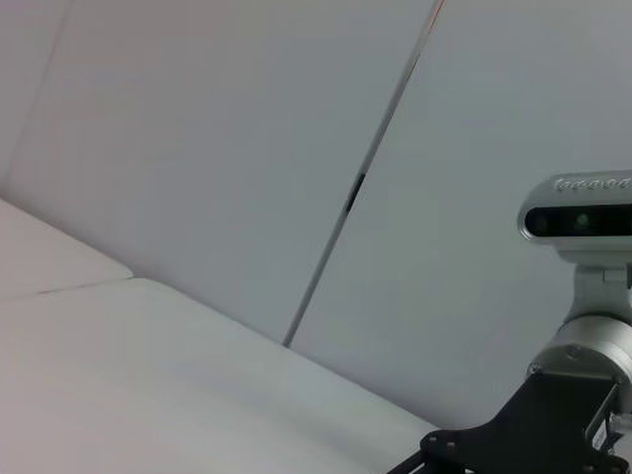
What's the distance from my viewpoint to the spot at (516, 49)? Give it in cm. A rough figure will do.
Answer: 76 cm
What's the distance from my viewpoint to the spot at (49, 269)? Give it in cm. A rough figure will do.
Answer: 76 cm
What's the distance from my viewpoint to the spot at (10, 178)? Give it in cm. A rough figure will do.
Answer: 93 cm
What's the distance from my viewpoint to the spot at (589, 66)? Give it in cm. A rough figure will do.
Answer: 74 cm
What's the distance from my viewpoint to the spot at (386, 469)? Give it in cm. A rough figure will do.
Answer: 63 cm
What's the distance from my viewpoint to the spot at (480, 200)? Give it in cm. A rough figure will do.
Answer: 78 cm
